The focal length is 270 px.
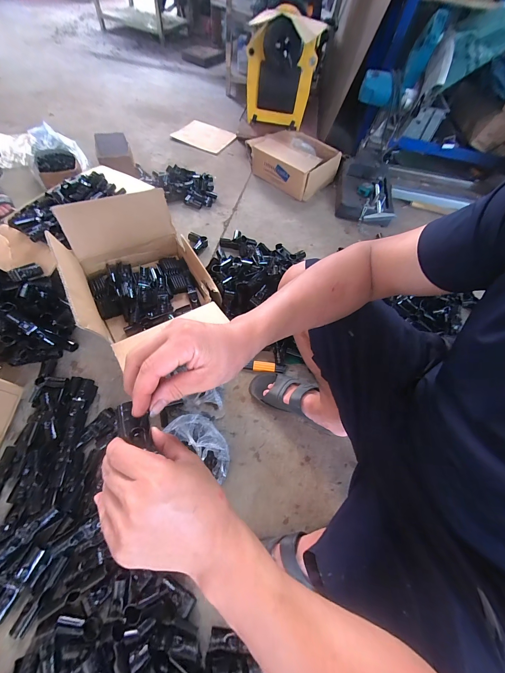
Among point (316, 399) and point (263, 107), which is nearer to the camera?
point (316, 399)

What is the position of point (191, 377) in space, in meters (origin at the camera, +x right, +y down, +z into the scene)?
(-0.062, 0.041, 0.270)

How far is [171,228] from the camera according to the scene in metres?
0.865

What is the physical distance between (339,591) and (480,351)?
326mm

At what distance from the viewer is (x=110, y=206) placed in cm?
75.4

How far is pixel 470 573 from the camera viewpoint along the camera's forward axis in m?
0.326

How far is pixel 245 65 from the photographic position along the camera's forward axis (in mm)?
1840

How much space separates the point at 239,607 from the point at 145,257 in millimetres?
890

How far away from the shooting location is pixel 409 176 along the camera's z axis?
1.571 m

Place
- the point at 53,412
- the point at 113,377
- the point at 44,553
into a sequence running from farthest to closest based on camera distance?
the point at 113,377 > the point at 53,412 > the point at 44,553

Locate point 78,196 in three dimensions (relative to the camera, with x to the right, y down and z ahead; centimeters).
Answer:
(-61.4, -49.4, 94.6)

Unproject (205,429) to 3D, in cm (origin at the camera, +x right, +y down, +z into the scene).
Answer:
(-11.9, 23.8, 68.1)

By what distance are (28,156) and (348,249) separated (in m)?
1.685

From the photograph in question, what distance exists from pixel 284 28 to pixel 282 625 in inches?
77.22

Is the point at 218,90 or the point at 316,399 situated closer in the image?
the point at 316,399

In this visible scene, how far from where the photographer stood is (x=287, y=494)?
0.677 meters

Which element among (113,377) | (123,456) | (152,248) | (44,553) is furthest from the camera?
(152,248)

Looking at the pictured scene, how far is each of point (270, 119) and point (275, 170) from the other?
20.22 inches

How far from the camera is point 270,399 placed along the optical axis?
760mm

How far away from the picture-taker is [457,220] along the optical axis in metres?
0.292

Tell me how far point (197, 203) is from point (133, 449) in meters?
1.174

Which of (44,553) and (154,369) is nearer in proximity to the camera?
(154,369)

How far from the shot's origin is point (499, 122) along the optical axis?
59.37 inches
